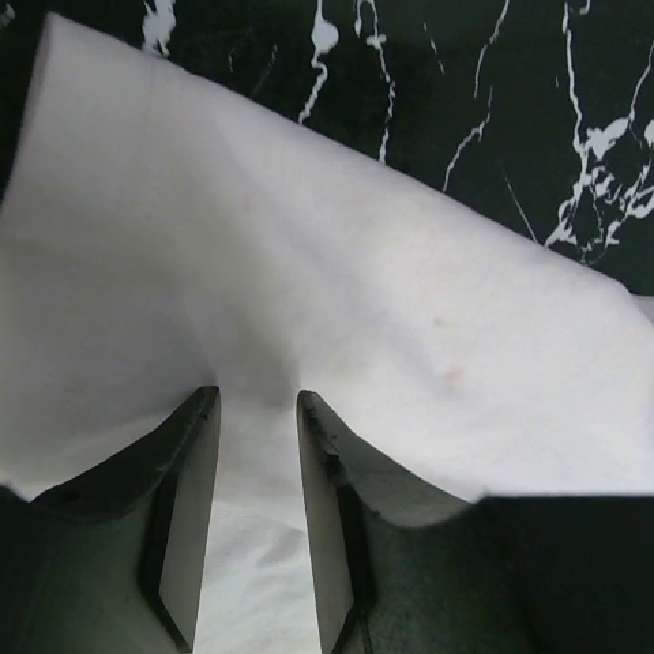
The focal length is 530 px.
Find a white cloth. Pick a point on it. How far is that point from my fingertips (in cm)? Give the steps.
Where the fingertips would meet: at (255, 401), depth ≈ 14.9 cm
White cloth: at (185, 241), depth ≈ 12.8 cm
Forward = object depth − fingertip depth = 12.8 − 14.9 = -2.1 cm
Right of the fingertips ≈ -1.7 cm
Down from the fingertips ≈ -4.1 cm
Total distance = √(forward² + right² + down²) = √((-2.1)² + (-1.7)² + (-4.1)²) = 4.9 cm
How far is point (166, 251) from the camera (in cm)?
12.8
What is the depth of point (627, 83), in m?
0.17
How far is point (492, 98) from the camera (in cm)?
15.4
